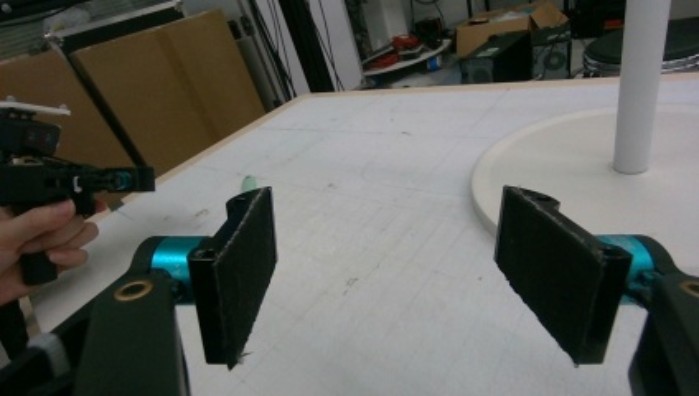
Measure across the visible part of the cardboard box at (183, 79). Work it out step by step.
Real size ≈ 71.5 cm
Opposite edges: (113, 115), (237, 53)
Apparent size = √((237 - 113)² + (115 - 53)²) = 139 px
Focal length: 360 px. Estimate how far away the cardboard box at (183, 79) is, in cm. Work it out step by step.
Depth = focal length · real size / apparent size = 360 · 71.5 / 139 = 185.2 cm
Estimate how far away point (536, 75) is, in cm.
158.6
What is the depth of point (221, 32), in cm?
193.0
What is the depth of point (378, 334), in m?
0.20
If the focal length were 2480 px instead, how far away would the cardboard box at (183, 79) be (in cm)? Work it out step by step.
Depth = focal length · real size / apparent size = 2480 · 71.5 / 139 = 1275.7 cm
